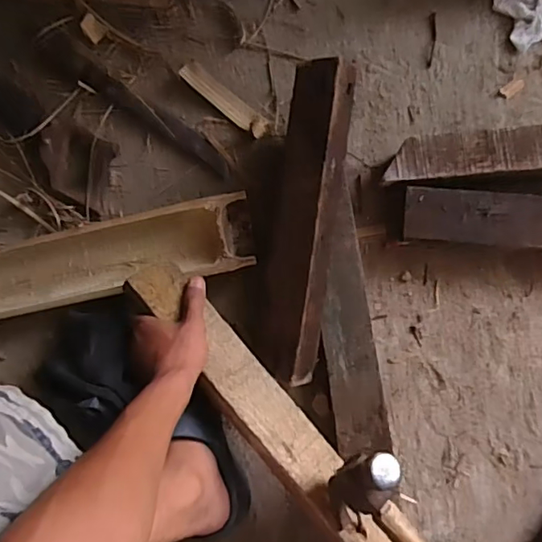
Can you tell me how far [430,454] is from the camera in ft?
2.060

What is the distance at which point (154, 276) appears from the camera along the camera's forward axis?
23.15 inches

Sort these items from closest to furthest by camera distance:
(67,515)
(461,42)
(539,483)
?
1. (67,515)
2. (539,483)
3. (461,42)

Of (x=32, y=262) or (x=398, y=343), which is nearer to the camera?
(x=398, y=343)

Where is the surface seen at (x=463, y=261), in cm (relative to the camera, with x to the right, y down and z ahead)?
(23.5, -1.1, 64.9)

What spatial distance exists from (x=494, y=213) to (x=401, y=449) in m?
0.296

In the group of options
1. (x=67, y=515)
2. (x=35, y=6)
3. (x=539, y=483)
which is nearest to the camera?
(x=67, y=515)

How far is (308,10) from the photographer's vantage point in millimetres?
724

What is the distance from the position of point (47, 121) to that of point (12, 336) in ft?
0.959

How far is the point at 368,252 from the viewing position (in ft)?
2.180

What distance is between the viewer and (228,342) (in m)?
0.580

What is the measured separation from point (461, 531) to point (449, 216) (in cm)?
36.0

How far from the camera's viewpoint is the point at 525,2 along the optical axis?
67.1cm

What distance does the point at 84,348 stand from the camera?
0.598m

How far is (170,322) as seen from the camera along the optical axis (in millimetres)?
561

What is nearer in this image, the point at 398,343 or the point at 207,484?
the point at 207,484

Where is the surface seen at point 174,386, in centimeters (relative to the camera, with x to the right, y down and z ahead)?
(-8.8, 10.5, 48.5)

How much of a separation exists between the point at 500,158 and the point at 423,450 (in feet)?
1.152

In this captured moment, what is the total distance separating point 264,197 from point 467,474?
1.334 ft

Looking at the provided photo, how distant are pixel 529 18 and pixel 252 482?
2.200 feet

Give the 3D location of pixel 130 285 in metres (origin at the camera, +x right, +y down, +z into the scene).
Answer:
(-0.152, 0.015, 0.577)

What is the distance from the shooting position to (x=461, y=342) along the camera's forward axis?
63.9 centimetres

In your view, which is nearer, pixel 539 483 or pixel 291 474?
pixel 291 474
